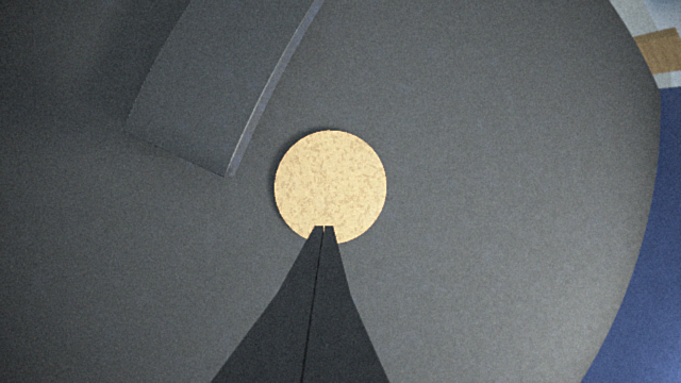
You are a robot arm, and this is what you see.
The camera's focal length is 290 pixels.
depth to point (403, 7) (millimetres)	228
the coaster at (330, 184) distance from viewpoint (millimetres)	225
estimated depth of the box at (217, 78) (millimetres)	161
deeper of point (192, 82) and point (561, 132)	point (561, 132)
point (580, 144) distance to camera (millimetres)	298
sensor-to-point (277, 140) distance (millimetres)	217
